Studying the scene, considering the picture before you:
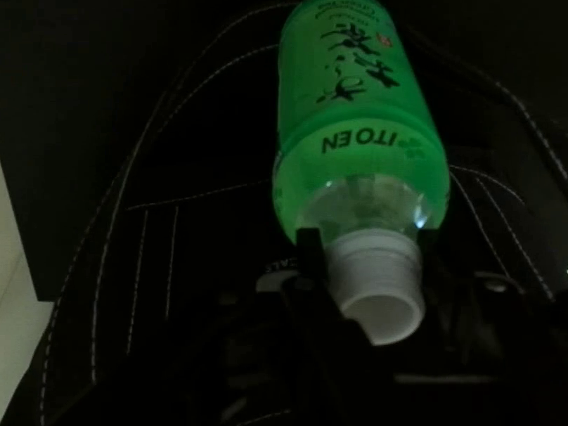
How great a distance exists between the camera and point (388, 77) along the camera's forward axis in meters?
0.197

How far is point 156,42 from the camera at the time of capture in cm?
38.6

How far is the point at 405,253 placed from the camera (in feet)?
0.508

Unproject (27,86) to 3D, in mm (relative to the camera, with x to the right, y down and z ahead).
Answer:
(-206, -102, 410)

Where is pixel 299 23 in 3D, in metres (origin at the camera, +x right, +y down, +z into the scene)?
(0.007, -0.094, 0.253)

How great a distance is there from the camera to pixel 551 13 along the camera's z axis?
361 mm

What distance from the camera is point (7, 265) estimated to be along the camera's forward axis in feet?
1.997

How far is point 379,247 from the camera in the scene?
15.4 centimetres

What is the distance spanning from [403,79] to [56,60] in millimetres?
304

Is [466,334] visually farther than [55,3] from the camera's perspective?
No

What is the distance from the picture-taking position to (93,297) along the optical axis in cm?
24.9

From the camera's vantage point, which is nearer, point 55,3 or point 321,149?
point 321,149

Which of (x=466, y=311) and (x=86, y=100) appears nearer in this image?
(x=466, y=311)

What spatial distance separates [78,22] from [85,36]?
0.011m

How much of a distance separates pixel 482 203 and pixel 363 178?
23.3cm

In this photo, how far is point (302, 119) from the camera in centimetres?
19.0

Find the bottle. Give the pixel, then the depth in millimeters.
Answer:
[360,92], 187 millimeters

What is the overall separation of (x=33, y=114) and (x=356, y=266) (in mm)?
375
